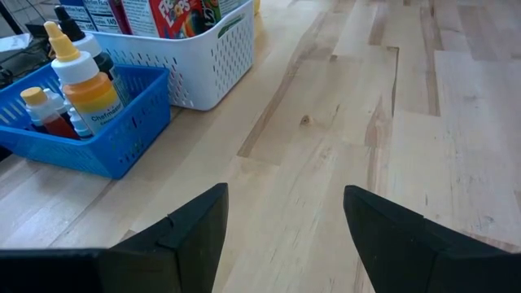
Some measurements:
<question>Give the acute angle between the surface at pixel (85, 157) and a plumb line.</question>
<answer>10°</answer>
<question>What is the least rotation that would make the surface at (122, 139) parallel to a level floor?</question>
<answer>79°</answer>
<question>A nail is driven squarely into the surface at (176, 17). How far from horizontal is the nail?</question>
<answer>0°</answer>
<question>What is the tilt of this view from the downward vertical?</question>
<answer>46°</answer>
